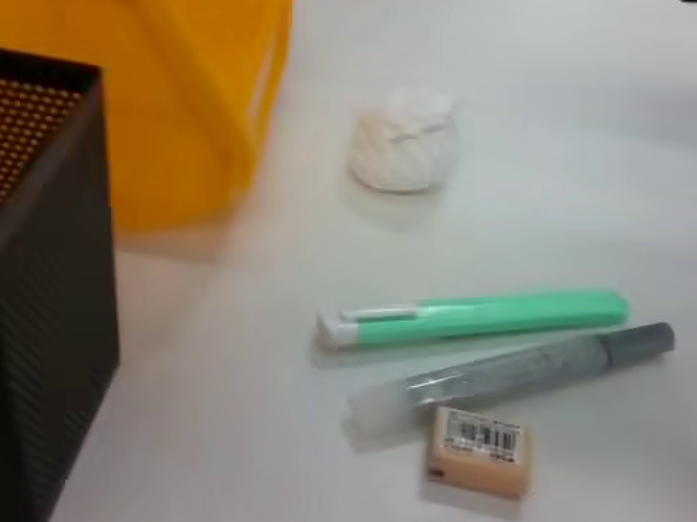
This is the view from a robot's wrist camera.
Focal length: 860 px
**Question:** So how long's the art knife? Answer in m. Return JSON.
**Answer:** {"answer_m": 0.122}

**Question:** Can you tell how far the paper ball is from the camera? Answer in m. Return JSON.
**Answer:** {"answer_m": 0.420}

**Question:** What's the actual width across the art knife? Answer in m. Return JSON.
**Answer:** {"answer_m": 0.014}

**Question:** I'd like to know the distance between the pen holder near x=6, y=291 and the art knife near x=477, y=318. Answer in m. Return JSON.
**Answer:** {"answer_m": 0.172}

